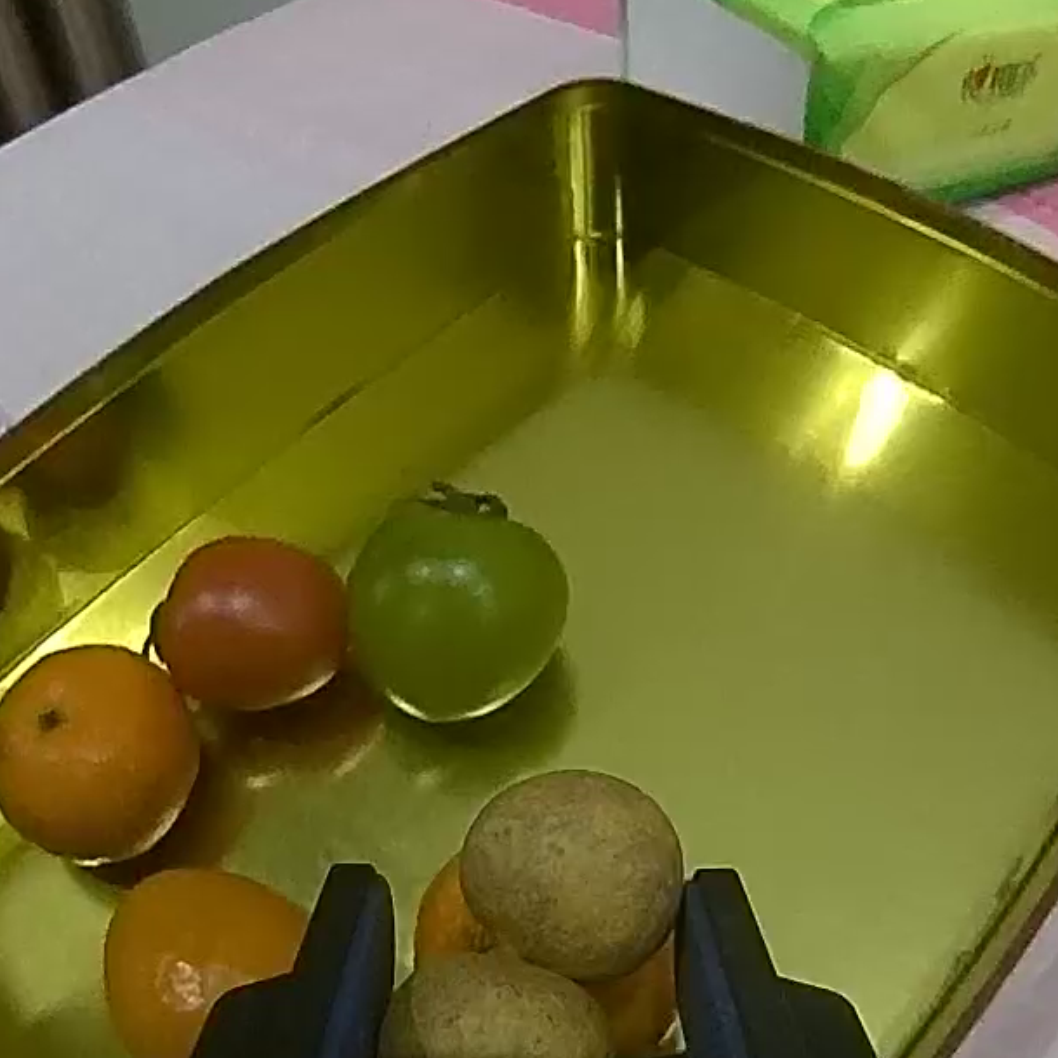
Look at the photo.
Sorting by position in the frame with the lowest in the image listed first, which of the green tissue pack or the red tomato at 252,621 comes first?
the red tomato

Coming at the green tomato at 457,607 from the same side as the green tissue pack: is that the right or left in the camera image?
right

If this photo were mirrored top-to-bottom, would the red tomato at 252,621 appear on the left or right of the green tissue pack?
left

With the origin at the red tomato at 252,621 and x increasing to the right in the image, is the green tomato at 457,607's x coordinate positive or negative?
positive

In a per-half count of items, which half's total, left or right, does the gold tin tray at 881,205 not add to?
left

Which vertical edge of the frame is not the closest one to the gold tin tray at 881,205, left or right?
left

